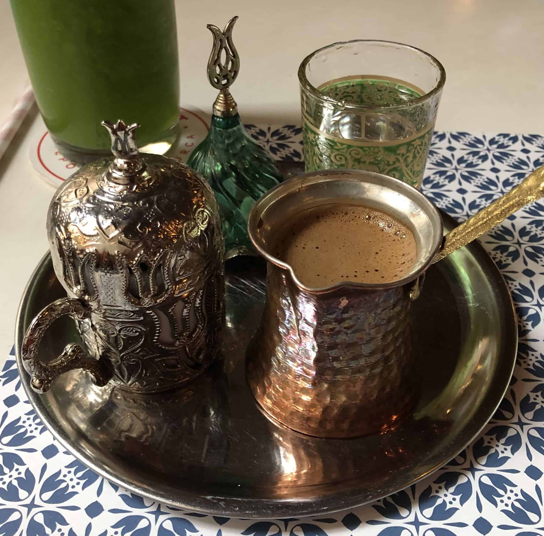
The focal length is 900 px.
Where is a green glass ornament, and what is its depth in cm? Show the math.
Location: (231, 151)
Endpoints: (216, 26), (242, 253)
Apparent size = sqrt((242 - 216)^2 + (253 - 26)^2) = 228 px
True size ≈ 10.5 cm
Distance from the camera = focal length * true size / apparent size = 900 * 10.5 / 228 = 41.4 cm
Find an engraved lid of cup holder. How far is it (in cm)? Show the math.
Location: (134, 228)
Endpoints: (47, 231), (218, 224)
Apparent size = sqrt((218 - 47)^2 + (231 - 224)^2) = 171 px
True size ≈ 6.0 cm
Distance from the camera = focal length * true size / apparent size = 900 * 6.0 / 171 = 31.6 cm
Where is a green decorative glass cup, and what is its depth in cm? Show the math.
Location: (370, 107)
Endpoints: (301, 100), (436, 112)
Apparent size = sqrt((436 - 301)^2 + (112 - 100)^2) = 136 px
True size ≈ 6.2 cm
Distance from the camera = focal length * true size / apparent size = 900 * 6.2 / 136 = 41.0 cm
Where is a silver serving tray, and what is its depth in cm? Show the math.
Location: (263, 451)
Endpoints: (58, 436), (511, 371)
Apparent size = sqrt((511 - 58)^2 + (436 - 371)^2) = 458 px
True size ≈ 17.9 cm
Distance from the camera = focal length * true size / apparent size = 900 * 17.9 / 458 = 35.2 cm
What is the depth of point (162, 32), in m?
0.43
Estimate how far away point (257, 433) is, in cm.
35.2
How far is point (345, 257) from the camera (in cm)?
33.6
